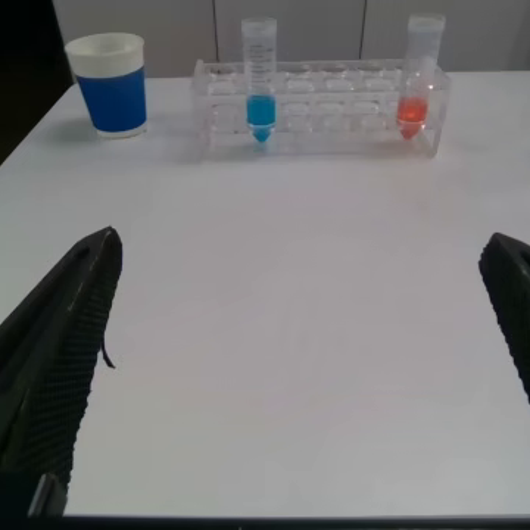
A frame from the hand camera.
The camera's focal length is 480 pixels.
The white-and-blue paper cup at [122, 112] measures 0.06m across.
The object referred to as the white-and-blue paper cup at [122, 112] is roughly 0.11m long.
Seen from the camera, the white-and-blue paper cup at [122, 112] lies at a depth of 0.50m.
